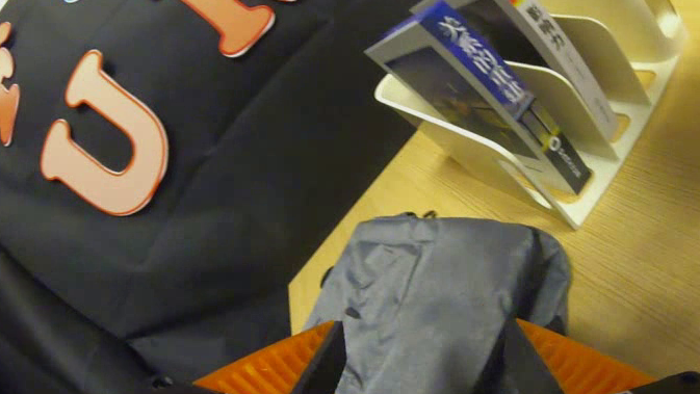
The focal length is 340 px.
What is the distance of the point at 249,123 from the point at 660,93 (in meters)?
0.659

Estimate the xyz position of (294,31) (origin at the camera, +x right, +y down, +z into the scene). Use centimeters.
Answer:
(-11.8, -34.7, 55.0)

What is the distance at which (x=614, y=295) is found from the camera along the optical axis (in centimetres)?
20.1

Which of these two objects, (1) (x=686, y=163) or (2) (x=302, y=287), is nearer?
(1) (x=686, y=163)

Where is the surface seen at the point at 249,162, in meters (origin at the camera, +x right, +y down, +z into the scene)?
(-0.204, -0.075, 0.643)

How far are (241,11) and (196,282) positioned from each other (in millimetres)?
665

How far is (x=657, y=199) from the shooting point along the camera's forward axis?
0.203 metres

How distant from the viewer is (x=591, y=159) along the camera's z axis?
281mm

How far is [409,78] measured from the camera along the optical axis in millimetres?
331

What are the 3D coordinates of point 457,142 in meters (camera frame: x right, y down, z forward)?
(0.108, -0.063, 0.321)

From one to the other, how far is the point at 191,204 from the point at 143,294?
326 mm

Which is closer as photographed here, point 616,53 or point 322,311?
point 616,53

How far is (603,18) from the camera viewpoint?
0.264 meters

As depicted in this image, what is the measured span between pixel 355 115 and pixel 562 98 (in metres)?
0.473

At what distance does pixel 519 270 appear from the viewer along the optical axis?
0.254 metres

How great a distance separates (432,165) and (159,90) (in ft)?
1.794

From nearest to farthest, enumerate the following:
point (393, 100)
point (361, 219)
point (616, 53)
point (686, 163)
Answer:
point (686, 163) < point (616, 53) < point (393, 100) < point (361, 219)

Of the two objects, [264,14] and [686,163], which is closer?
[686,163]

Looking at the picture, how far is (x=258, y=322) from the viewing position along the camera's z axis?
2.697 feet

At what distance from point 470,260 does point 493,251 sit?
2.8cm

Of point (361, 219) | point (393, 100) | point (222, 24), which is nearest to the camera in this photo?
point (393, 100)

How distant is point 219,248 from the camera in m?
0.707

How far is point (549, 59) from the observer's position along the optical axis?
0.239 m
